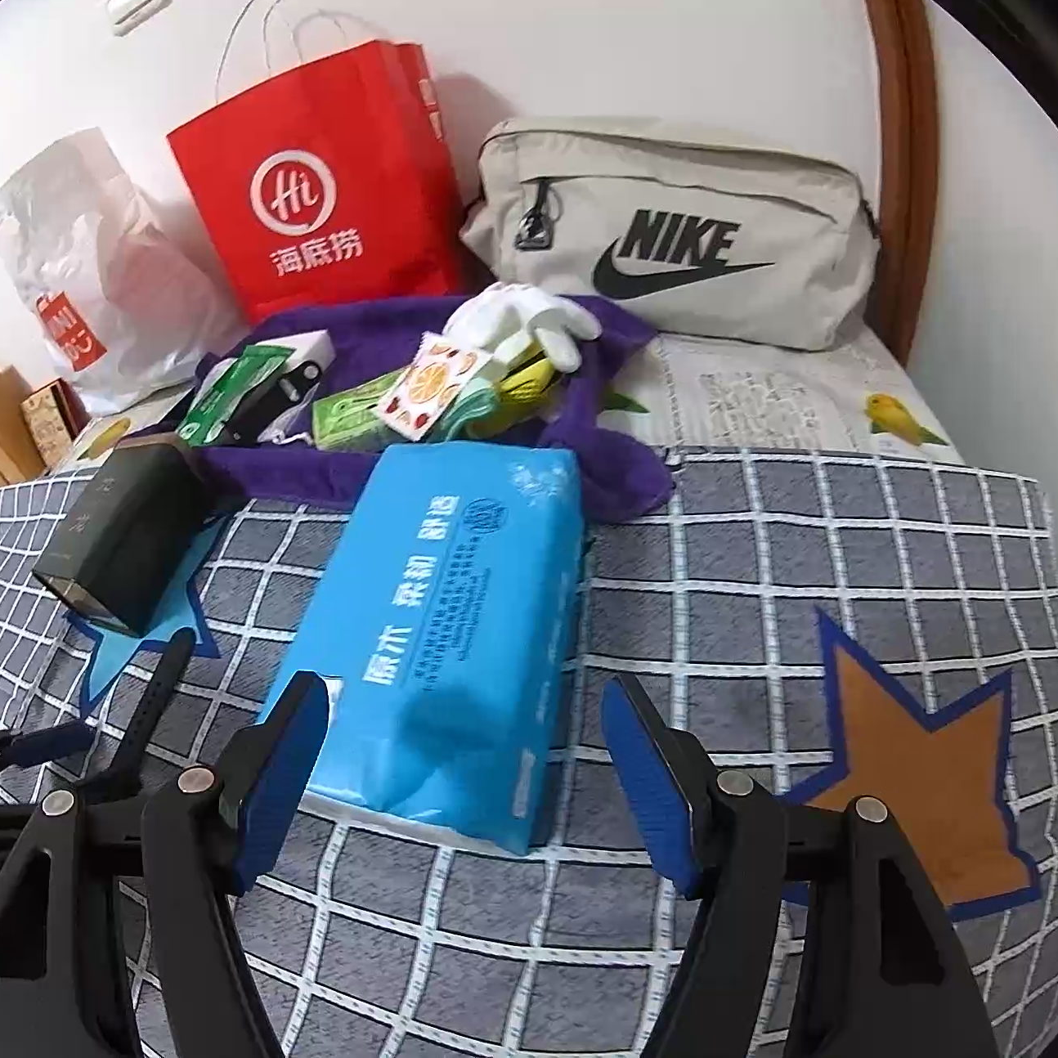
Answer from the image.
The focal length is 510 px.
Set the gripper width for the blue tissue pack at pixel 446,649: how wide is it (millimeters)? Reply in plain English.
The real-world width of the blue tissue pack at pixel 446,649 is close to 93 millimeters.

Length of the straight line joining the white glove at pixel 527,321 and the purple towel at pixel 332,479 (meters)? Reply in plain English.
The estimated distance from the purple towel at pixel 332,479 to the white glove at pixel 527,321 is 0.138 meters.

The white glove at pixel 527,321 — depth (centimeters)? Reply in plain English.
The white glove at pixel 527,321 is at a depth of 25.0 centimeters.

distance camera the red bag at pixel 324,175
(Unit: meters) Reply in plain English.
In this image, the depth of the red bag at pixel 324,175 is roughly 0.325 meters.

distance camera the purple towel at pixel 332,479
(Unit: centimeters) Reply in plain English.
The purple towel at pixel 332,479 sits 27.1 centimeters from the camera.

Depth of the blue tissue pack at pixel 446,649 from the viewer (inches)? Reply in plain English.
In this image, the depth of the blue tissue pack at pixel 446,649 is roughly 6.0 inches.

